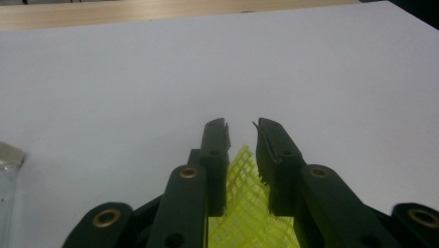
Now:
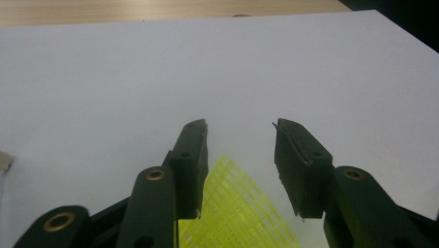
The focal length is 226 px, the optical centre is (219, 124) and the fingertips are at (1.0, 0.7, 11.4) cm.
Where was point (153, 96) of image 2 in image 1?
[161, 96]
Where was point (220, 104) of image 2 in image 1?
[226, 103]
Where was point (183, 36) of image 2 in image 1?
[189, 34]
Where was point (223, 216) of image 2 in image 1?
[238, 212]
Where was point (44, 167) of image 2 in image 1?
[55, 163]
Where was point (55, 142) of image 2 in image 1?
[65, 138]
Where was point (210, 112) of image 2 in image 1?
[217, 110]
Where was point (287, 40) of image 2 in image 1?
[292, 35]
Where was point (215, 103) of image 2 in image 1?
[222, 102]
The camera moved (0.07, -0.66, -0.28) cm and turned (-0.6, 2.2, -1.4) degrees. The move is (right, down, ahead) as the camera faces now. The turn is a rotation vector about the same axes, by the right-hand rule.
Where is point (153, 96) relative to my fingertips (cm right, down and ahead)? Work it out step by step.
Same point in image 1: (161, 96)
Lens distortion: small
With the camera's turn undone = (161, 96) rotated by (0.6, -2.2, 1.4) degrees = (152, 92)
Disparity in y = 92 − 96 = -4 px, too small to triangulate
Depth ≈ 19.1 cm
Right of the camera = (x − centre x) × depth / focal length = (153 − 219) × 19.1 / 226 = -5.6 cm
Down from the camera = (y − centre y) × depth / focal length = (96 − 124) × 19.1 / 226 = -2.4 cm
From the fingertips = (right, down, depth) − fingertips = (-5.6, -2.4, 19.1) − (1.0, 0.7, 11.4) = (-6.6, -3.1, 7.7) cm
Would closing now pinch that exact spot? no
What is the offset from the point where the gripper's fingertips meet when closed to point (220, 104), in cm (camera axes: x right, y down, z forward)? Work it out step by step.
Same point in image 1: (226, 103)
Lens distortion: small
With the camera's turn undone = (226, 103) rotated by (0.6, -2.2, 1.4) degrees = (218, 101)
Disparity in y = 101 − 104 = -3 px, too small to triangulate
Depth ≈ 19.8 cm
Right of the camera = (x − centre x) × depth / focal length = (220 − 219) × 19.8 / 226 = 0.1 cm
Down from the camera = (y − centre y) × depth / focal length = (104 − 124) × 19.8 / 226 = -1.8 cm
From the fingertips = (right, down, depth) − fingertips = (0.1, -1.8, 19.8) − (1.0, 0.7, 11.4) = (-0.9, -2.5, 8.4) cm
Would closing now pinch that exact spot? no
